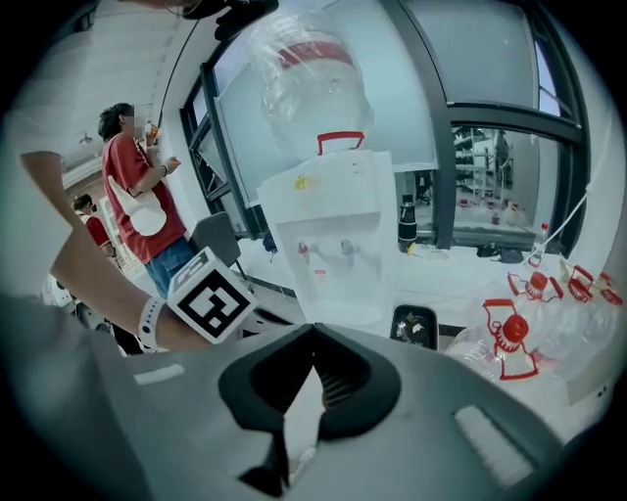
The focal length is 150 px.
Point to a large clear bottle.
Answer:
(308, 69)

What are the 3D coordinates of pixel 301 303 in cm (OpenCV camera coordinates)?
(-4.2, 17.7, 47.7)

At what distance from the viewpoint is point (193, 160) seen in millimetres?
1315

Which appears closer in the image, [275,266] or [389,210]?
[389,210]

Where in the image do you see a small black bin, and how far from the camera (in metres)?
[417,325], 0.537 metres

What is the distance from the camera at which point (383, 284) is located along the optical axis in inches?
11.82

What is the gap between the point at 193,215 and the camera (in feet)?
4.725

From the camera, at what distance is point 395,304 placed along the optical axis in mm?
619

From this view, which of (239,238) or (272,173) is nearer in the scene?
(272,173)

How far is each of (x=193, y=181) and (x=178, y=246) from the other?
4.362ft

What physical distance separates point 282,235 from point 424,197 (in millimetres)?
776

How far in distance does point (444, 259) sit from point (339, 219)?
24.53 inches

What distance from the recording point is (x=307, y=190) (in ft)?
0.837

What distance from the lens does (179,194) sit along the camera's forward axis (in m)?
1.378

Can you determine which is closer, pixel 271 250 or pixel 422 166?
pixel 422 166

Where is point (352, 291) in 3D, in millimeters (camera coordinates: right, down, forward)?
(103, 109, 385)

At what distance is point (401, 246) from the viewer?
2.211 feet

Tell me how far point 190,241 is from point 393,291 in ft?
3.099

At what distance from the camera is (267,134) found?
0.837 metres
